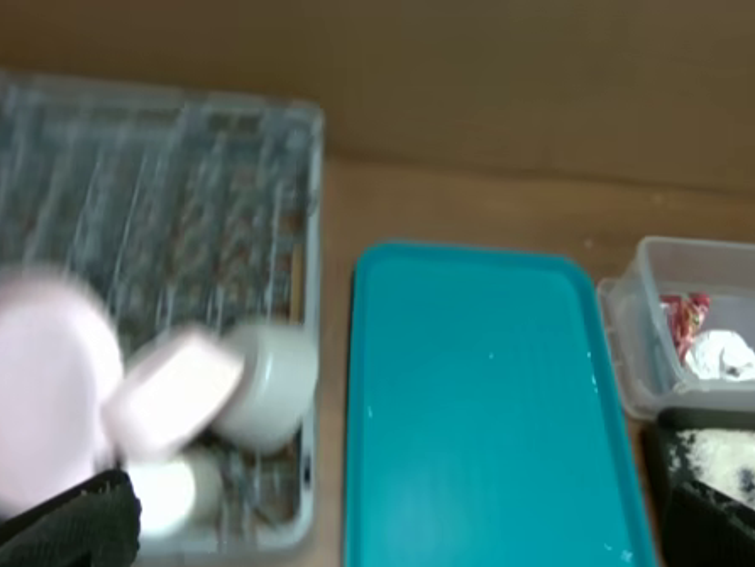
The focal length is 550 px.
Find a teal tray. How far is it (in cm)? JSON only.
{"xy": [496, 513], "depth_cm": 54.4}
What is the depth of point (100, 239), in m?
0.604
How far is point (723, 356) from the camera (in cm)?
65.0
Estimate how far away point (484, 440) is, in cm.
58.2
